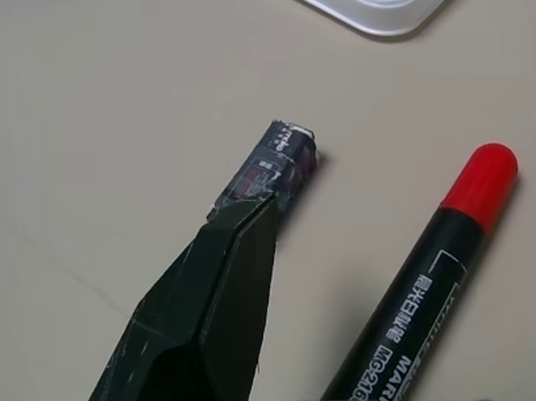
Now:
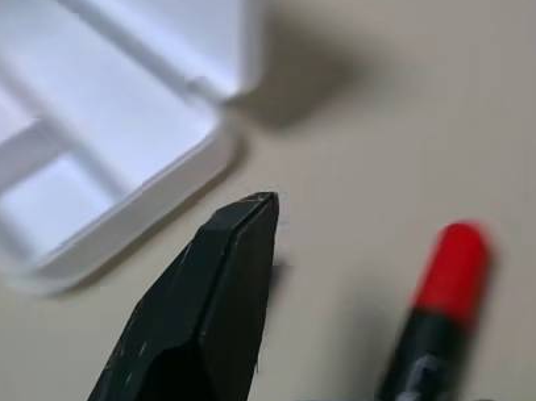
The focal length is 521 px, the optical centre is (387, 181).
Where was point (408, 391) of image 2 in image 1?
[428, 275]
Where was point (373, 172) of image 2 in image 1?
[419, 91]
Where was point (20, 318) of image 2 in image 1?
[91, 168]
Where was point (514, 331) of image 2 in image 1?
[526, 248]
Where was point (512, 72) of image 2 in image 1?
out of view
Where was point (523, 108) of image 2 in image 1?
out of view
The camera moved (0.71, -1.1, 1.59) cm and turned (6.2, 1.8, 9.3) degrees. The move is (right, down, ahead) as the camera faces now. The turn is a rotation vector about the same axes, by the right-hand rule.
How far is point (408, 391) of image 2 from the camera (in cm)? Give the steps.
Same point in image 1: (428, 275)
Lens distortion: small
Without the rotation = (428, 275) rotated by (-6.2, -1.8, -9.3) degrees = (432, 327)
Disparity in y = 327 − 391 = -64 px
Pixels from centre = 327 − 181 = 146 px
Depth = (focal length × move down − pixels from centre × move ahead) ÷ disparity = (521 × (-1.1) − 146 × 1.59) ÷ (-64) = (-573.1 − 232.14) ÷ (-64) = -805.24 ÷ (-64) = 12.6 cm
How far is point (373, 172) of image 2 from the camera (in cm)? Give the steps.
Same point in image 1: (419, 91)
Lens distortion: small
Without the rotation = (419, 91) rotated by (-6.2, -1.8, -9.3) degrees = (392, 145)
Disparity in y = 145 − 172 = -27 px
Pixels from centre = 145 − 181 = -36 px
Depth = (focal length × move down − pixels from centre × move ahead) ÷ disparity = (521 × (-1.1) − (-36) × 1.59) ÷ (-27) = (-573.1 − (-57.24)) ÷ (-27) = -515.86 ÷ (-27) = 19.1 cm
